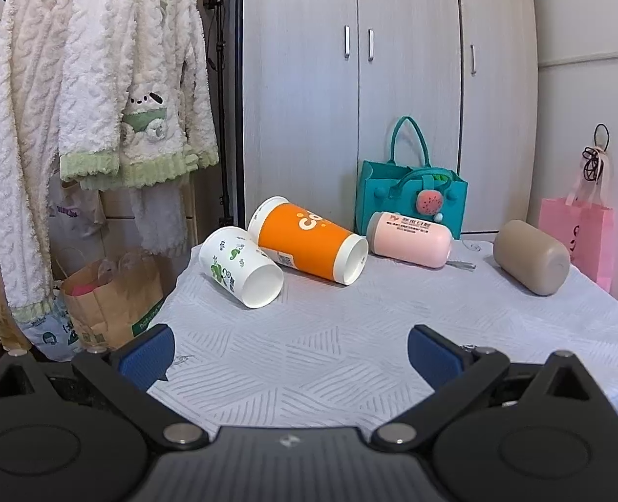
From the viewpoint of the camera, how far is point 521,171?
117.0 cm

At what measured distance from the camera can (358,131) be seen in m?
1.053

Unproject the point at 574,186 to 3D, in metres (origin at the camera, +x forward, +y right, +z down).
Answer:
(0.905, 0.839, -0.194)

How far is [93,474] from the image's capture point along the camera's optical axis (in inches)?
1.69

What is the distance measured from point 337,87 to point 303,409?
96.3cm

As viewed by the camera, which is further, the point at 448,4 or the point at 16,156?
the point at 448,4

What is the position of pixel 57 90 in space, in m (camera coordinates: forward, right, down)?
(0.653, -0.595, -0.384)

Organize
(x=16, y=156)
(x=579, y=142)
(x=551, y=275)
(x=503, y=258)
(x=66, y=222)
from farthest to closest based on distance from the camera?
(x=66, y=222)
(x=579, y=142)
(x=16, y=156)
(x=503, y=258)
(x=551, y=275)

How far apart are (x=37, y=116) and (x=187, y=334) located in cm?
73.4

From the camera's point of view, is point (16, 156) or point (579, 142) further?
point (579, 142)

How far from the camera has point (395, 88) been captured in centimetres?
101.6

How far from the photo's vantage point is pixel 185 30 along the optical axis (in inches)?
30.97

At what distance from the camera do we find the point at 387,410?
0.242m

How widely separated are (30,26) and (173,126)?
476 millimetres

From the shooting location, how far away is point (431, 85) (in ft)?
3.352

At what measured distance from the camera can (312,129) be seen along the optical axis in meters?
1.035

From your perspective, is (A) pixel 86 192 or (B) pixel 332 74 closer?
(B) pixel 332 74

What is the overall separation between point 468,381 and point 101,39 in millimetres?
718

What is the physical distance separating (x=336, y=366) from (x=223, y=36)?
1.206 meters

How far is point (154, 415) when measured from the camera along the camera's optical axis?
6.3cm

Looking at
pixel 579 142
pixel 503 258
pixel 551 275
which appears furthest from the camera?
pixel 579 142

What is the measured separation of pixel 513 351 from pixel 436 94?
0.962m

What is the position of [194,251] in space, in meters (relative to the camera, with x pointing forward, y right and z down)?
(0.507, -0.165, 0.001)
